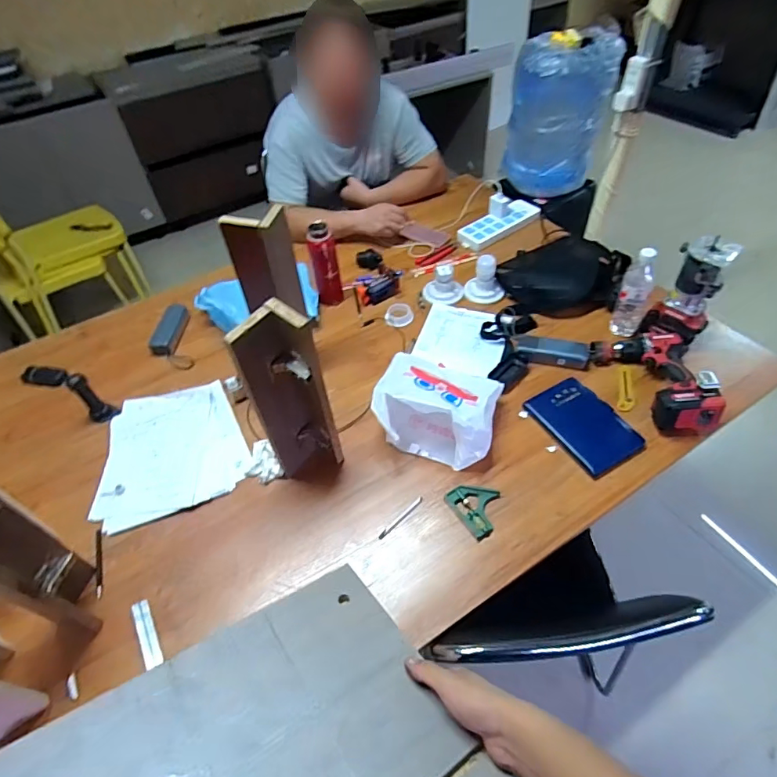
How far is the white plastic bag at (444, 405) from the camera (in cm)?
101.4
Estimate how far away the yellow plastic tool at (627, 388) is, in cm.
109.1
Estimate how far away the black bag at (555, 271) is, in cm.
130.1
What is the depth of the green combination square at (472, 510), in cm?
91.1
